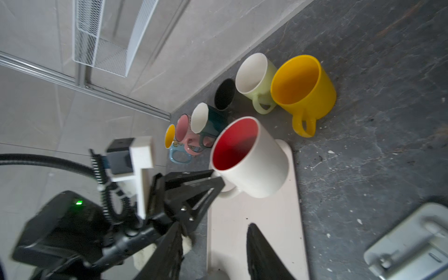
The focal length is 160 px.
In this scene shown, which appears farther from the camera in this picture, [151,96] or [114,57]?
[151,96]

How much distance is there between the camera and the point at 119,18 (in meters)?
0.456

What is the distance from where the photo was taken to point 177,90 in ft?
2.475

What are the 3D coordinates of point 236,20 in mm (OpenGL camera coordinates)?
(64, 322, -453)

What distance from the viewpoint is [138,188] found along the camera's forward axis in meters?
0.183

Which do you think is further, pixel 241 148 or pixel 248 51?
pixel 248 51

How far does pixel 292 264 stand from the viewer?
0.945 feet

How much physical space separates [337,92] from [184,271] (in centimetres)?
63.9

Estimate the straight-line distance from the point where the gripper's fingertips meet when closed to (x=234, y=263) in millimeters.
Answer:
371

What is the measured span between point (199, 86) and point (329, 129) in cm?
55.3

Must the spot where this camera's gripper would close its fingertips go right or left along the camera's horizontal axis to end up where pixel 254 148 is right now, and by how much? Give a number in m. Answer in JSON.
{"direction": "right", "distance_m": 0.046}

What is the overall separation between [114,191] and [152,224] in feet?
0.192

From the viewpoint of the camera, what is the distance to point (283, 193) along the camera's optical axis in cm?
32.7

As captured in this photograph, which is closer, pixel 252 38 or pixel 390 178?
pixel 390 178

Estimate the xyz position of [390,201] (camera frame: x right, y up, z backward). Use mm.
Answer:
(246, -79, -218)

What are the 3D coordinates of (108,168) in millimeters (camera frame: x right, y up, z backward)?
(-120, -31, -180)

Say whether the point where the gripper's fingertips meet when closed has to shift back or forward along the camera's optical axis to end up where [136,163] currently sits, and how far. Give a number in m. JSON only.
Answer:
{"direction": "forward", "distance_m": 0.080}

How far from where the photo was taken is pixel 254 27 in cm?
47.0

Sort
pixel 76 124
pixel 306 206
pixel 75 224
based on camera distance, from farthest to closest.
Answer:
pixel 76 124 → pixel 306 206 → pixel 75 224

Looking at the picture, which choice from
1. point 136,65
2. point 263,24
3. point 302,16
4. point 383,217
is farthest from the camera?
point 136,65

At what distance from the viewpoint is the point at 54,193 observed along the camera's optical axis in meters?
0.596

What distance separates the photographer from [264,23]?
0.458 meters

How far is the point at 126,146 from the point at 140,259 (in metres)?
0.575

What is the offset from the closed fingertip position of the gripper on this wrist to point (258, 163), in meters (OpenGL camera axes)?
(0.054, 0.024, -0.090)

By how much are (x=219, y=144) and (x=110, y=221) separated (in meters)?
0.165

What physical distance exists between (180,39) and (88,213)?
50.7cm

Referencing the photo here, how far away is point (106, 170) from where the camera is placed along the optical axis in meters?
0.182
